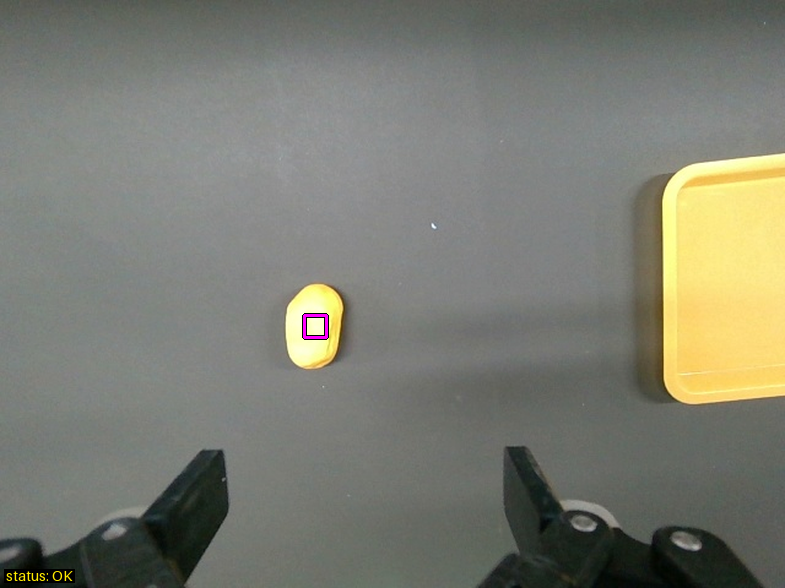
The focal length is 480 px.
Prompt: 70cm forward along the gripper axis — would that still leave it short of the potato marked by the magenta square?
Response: No.

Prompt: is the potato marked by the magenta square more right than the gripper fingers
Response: No.

